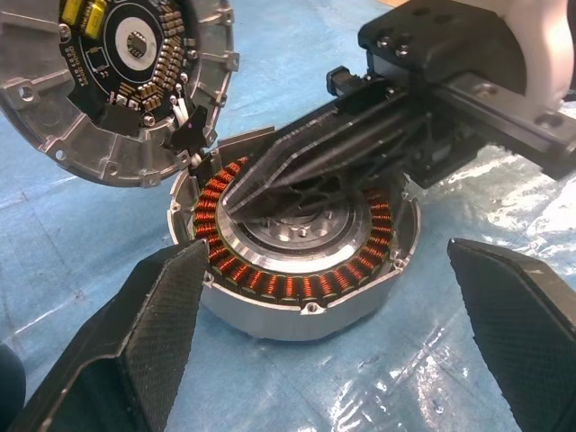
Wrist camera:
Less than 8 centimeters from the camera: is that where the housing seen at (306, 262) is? No.
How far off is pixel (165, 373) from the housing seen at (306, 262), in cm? 6.0 centimeters.
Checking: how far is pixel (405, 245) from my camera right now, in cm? 12.7 centimeters.
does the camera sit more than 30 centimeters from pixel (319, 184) No.
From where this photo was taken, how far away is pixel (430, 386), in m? 0.117 meters.
